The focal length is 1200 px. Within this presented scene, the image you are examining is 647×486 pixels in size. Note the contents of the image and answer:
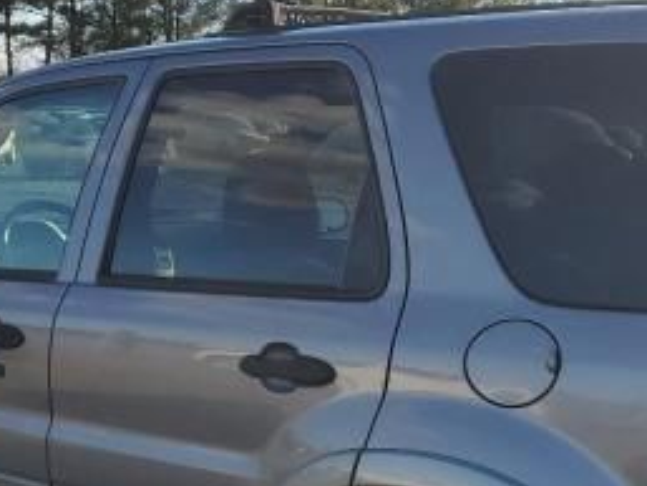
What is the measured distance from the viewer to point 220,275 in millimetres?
2909

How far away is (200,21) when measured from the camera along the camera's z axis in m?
67.6

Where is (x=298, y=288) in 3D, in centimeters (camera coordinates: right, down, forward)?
(-6, 10, 273)

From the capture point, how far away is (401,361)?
8.04 ft

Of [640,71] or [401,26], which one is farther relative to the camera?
[401,26]

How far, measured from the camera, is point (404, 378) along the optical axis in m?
2.44

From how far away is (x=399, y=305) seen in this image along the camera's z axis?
2507 mm

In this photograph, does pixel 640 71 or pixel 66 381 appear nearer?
pixel 640 71

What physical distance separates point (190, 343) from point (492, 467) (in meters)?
0.88

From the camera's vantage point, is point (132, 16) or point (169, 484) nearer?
point (169, 484)

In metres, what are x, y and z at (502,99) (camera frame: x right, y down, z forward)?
(0.38, -0.30, 2.53)

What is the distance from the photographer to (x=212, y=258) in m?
2.96

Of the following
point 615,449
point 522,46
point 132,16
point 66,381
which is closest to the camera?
point 615,449

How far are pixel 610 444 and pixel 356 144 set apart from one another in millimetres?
950

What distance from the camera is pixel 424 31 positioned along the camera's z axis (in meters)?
2.70

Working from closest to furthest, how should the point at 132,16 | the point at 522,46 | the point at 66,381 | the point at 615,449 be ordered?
the point at 615,449 → the point at 522,46 → the point at 66,381 → the point at 132,16

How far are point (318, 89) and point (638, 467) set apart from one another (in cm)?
122

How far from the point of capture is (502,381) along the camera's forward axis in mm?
2292

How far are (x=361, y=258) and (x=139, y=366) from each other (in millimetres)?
669

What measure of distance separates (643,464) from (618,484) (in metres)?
0.06

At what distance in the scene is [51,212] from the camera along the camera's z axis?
342 cm

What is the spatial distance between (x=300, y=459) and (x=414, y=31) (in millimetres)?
981

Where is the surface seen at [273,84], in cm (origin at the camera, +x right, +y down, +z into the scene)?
(-12, -38, 298)
